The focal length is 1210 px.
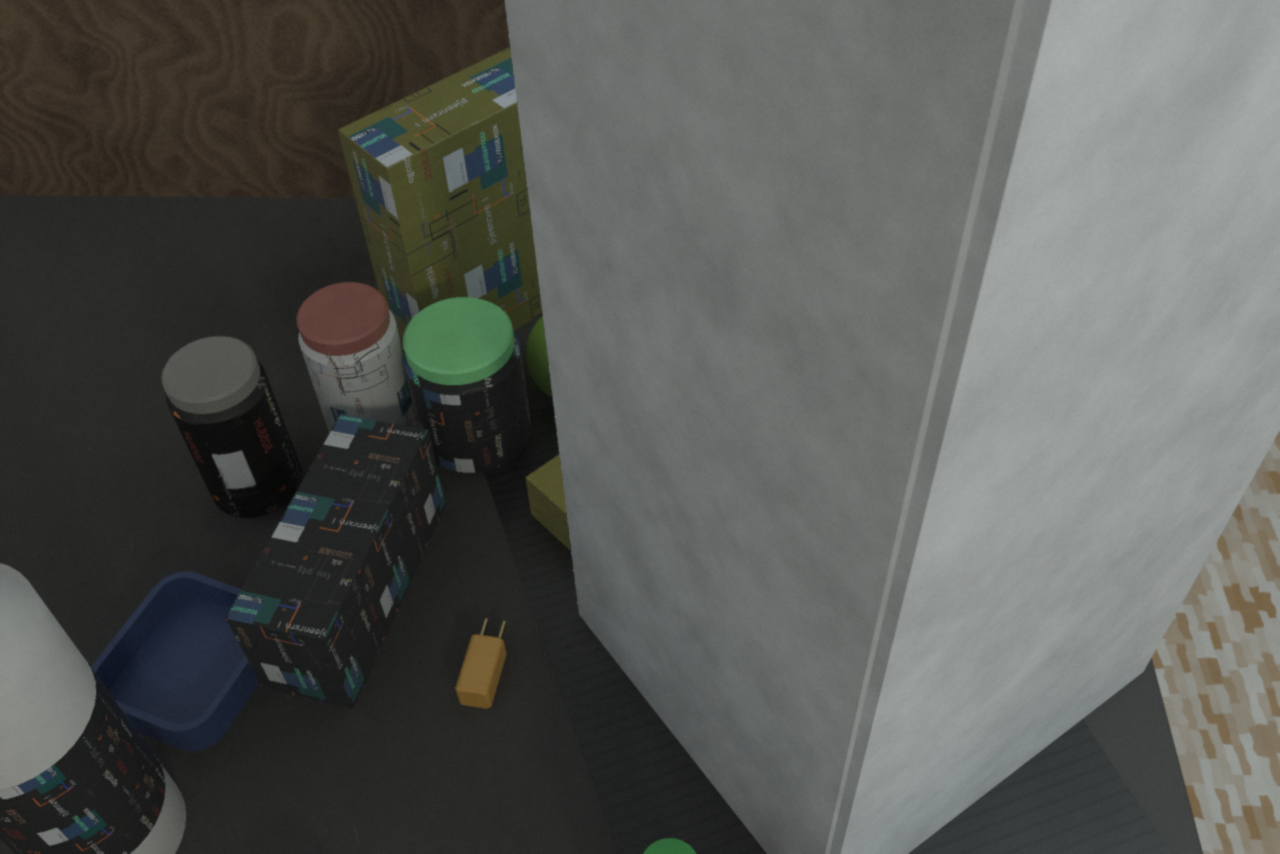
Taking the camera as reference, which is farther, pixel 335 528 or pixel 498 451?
pixel 498 451

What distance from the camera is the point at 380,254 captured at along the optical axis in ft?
3.096

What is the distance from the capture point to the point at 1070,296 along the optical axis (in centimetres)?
37.2

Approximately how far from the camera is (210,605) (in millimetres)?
858

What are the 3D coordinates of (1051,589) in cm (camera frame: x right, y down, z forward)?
(19.0, 7.5, 55.8)

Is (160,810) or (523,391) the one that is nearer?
(160,810)

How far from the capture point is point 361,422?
0.855 m

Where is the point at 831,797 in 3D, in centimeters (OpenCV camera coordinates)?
(9.5, 18.3, 59.8)

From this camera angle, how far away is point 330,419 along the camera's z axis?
2.967 ft

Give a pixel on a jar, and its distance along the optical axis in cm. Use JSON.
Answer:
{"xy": [355, 355], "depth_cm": 85.0}

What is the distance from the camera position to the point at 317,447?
0.957m

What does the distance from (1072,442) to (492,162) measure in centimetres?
56.9

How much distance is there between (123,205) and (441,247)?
0.433m

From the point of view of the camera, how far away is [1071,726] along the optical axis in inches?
30.66

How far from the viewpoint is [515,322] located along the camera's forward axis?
3.388ft

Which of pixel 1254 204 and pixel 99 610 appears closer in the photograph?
pixel 1254 204

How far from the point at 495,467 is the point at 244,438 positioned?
0.612ft

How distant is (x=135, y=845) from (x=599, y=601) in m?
0.309
